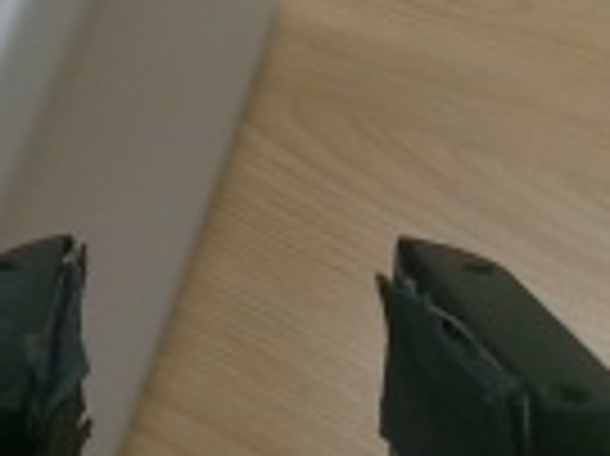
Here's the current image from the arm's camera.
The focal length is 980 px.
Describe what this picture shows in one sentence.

Two dark gripper fingers, open and empty, are in front of a light wood-grain surface with a plain grey area along the left side.

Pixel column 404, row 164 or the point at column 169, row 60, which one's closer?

the point at column 169, row 60

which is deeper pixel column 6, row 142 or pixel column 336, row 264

pixel column 336, row 264

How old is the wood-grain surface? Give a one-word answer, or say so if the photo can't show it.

Unknown.

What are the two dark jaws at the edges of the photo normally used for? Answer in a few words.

Gripping and holding objects.

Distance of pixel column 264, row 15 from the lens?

approx. 31.2 cm

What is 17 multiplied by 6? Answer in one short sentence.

17 multiplied by 6 is 102.

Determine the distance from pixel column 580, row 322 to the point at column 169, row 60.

approx. 12.5 cm

